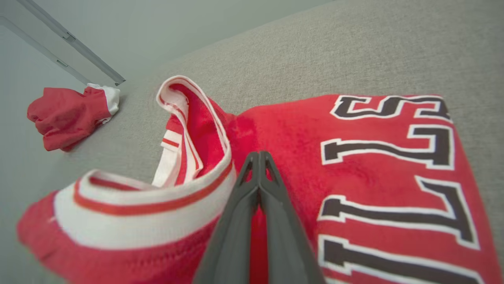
width check, the red cloth located at <65, 113> vs 78 mm: is it wider
(yes/no)
=> Yes
Compute the depth of the red cloth located at <65, 113> in camera coordinates. I need it in mm.
=> 327
